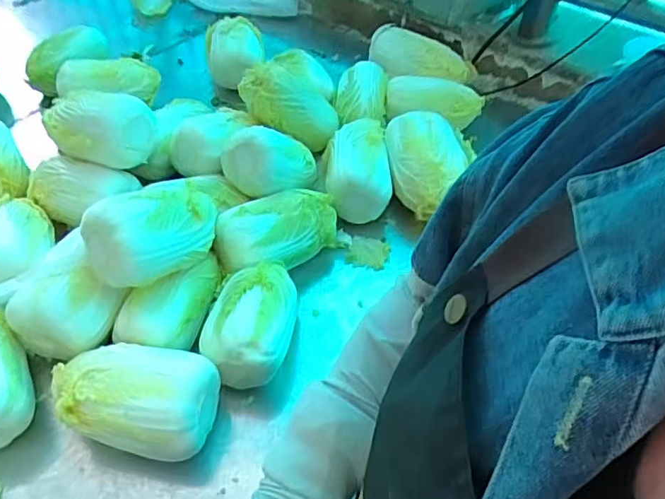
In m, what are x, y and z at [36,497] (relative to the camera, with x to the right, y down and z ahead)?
(-0.302, 0.254, 0.551)

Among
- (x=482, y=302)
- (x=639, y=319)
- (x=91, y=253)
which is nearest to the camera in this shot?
(x=639, y=319)

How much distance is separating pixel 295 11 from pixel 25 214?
2.027 feet

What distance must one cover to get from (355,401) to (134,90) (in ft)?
2.27

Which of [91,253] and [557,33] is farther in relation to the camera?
[557,33]

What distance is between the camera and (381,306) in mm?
431

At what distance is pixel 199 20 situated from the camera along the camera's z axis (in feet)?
3.54

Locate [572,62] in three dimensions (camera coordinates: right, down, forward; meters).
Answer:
(0.395, -0.308, 0.943)

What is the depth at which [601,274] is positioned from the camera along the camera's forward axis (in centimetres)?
20.6

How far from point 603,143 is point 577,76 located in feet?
2.67

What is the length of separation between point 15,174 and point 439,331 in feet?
2.25

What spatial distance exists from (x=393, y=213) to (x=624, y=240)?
61.2 cm

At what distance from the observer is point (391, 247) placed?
79.2 cm

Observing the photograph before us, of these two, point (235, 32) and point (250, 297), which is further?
point (235, 32)

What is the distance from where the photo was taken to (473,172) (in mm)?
326

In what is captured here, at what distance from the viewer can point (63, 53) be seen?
88.2 cm

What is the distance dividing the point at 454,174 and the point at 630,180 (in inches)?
22.67

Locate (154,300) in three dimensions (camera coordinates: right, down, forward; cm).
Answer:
(-20.5, 5.9, 62.8)

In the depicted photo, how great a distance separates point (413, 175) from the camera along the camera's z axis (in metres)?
0.79

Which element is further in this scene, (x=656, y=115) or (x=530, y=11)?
(x=530, y=11)

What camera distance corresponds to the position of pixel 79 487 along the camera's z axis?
55.9cm

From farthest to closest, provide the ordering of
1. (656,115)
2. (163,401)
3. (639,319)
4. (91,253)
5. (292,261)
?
(292,261), (91,253), (163,401), (656,115), (639,319)

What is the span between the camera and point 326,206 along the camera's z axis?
2.479 feet
